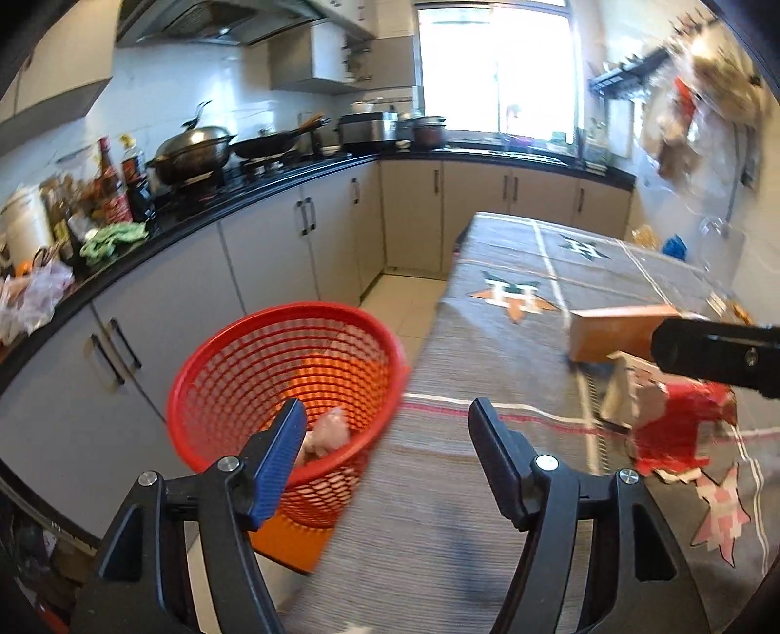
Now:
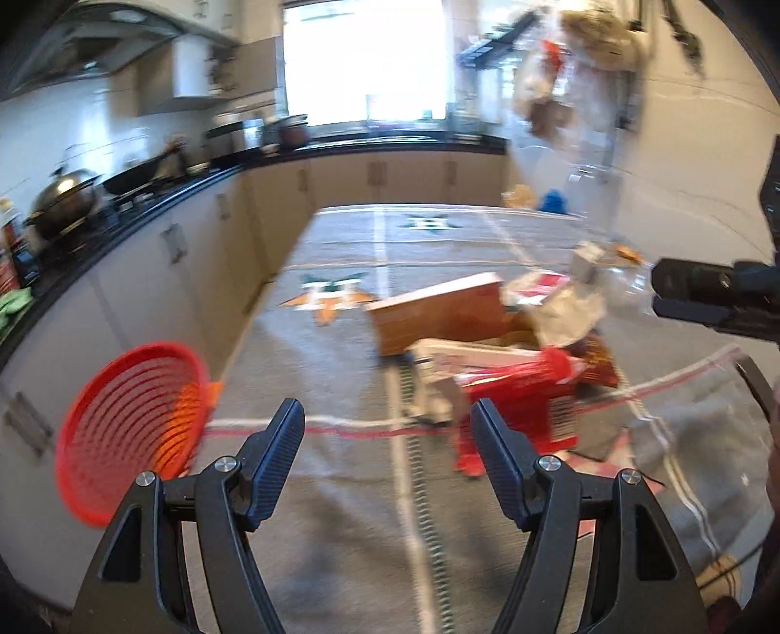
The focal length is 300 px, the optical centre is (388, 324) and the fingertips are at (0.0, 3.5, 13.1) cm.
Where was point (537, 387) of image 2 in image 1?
[703, 406]
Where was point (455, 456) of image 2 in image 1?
[632, 459]
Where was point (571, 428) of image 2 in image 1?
[706, 450]
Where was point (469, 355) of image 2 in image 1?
[654, 373]
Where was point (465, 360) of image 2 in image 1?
[652, 377]
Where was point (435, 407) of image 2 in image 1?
[631, 412]
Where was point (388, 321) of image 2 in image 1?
[593, 329]
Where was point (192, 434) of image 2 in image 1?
[391, 403]
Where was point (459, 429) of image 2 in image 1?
[634, 436]
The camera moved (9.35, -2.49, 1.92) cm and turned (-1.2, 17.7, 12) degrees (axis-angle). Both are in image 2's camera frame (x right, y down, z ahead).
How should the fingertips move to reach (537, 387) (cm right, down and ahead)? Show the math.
In image 1: (703, 406)
Lens distortion: large, but it has little effect on this depth
With the camera's turn undone = (703, 406) rotated by (1.2, -17.7, -12) degrees = (559, 338)
Disparity in y = 338 − 387 = -49 px
Pixels from centre = 338 − 324 = 14 px
Depth = (focal length × move down − pixels from centre × move ahead) ÷ disparity = (300 × (-2.49) − 14 × 1.92) ÷ (-49) = (-747 − 26.88) ÷ (-49) = -773.88 ÷ (-49) = 15.8 cm
Right of the camera ≈ 8.8 cm
Down from the camera ≈ 3.7 cm
From the fingertips = (right, down, depth) − fingertips = (8.8, 3.7, 15.8) − (0.0, 3.5, 13.1) = (8.8, 0.2, 2.7) cm
Would the fingertips close on that exact spot? no
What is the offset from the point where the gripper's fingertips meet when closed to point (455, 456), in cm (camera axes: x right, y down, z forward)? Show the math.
In image 1: (632, 459)
Lens distortion: too large to triangulate
Estimated depth ≈ 17.5 cm
Right of the camera ≈ 4.3 cm
Down from the camera ≈ 8.5 cm
From the fingertips = (right, down, depth) − fingertips = (4.3, 8.5, 17.5) − (0.0, 3.5, 13.1) = (4.3, 5.0, 4.4) cm
Would the fingertips close on that exact spot? no
